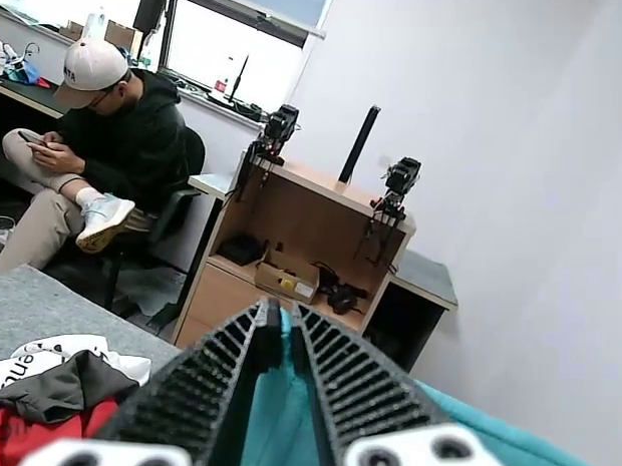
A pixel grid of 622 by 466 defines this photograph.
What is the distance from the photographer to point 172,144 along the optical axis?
170.0 centimetres

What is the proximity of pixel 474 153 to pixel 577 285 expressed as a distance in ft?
1.95

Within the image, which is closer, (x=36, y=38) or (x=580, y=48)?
(x=580, y=48)

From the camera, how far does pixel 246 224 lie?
166.4cm

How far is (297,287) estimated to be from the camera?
140.6 cm

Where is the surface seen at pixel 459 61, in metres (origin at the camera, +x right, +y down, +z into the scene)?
(0.575, -0.662, 1.777)

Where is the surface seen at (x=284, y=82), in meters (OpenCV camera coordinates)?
(-0.124, -0.703, 2.128)

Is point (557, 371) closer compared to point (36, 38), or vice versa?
point (557, 371)

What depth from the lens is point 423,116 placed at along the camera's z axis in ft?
6.01

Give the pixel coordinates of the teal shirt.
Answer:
(282, 416)

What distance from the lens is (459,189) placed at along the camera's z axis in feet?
5.89

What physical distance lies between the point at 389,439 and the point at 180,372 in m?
0.04

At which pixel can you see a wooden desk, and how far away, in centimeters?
(292,245), 164.1 centimeters

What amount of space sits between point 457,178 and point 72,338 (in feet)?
4.90

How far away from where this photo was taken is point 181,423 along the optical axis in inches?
3.26

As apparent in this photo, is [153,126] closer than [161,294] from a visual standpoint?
Yes

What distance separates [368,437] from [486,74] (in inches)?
74.73

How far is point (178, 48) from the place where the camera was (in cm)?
224.8

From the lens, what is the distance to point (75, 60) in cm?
139.2
